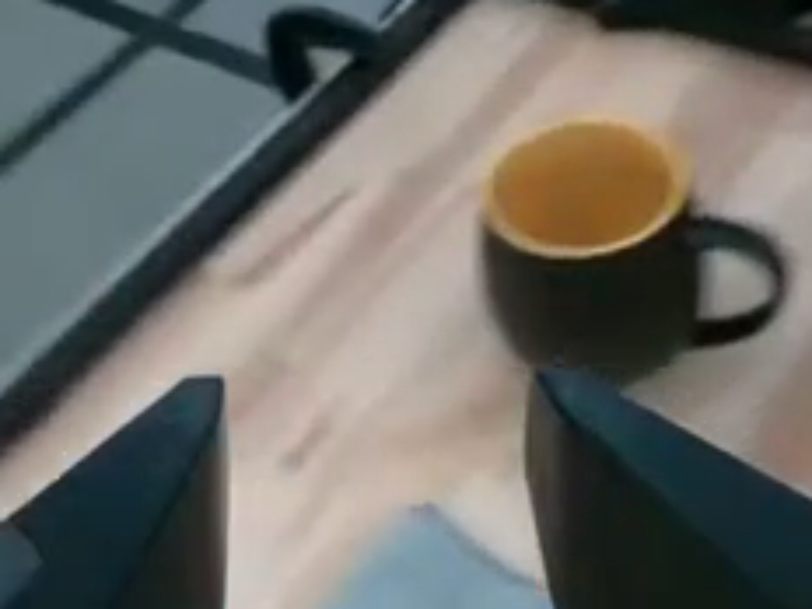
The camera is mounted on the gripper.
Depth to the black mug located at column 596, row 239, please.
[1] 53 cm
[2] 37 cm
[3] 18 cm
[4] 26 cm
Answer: [1]
